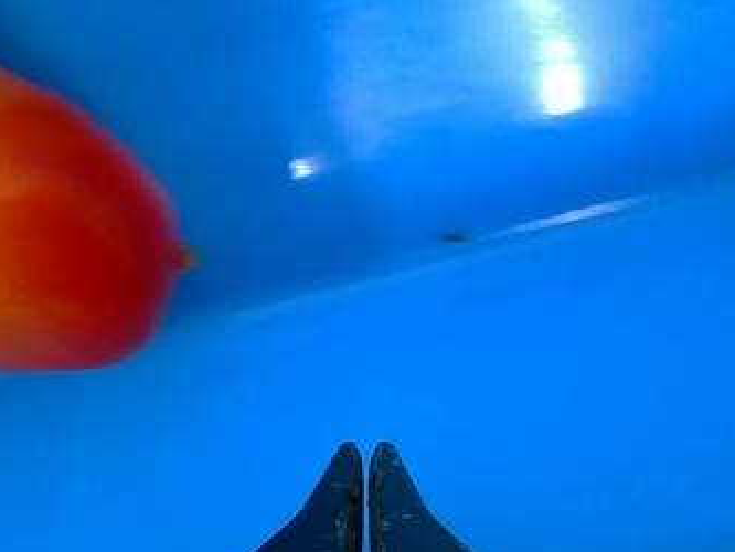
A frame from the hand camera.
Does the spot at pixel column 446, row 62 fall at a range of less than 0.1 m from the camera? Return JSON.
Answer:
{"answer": false}
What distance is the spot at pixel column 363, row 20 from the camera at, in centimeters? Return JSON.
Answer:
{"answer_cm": 19.5}
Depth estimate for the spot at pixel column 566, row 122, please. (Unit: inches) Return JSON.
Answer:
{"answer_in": 8.4}
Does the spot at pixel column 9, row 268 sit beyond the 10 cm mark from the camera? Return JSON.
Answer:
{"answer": true}
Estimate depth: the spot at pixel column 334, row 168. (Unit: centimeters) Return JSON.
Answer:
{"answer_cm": 20.6}
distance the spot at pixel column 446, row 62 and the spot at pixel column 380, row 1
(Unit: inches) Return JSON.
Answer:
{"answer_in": 0.8}
